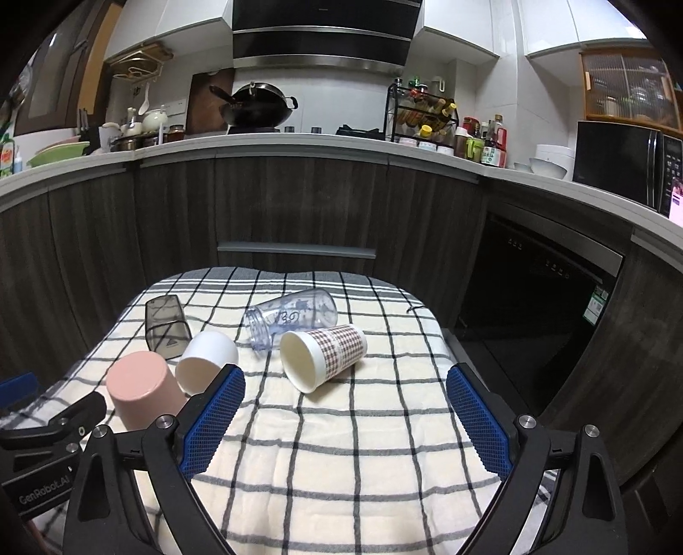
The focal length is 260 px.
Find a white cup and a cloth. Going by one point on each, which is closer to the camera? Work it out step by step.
White cup: at (316, 355), depth ≈ 26.7 cm
Cloth: at (368, 463), depth ≈ 21.6 cm
Depths: 21.6 < 26.7
Closer to the camera: cloth
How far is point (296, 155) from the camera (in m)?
0.76
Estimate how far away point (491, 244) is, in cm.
84.0
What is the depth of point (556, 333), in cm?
53.0
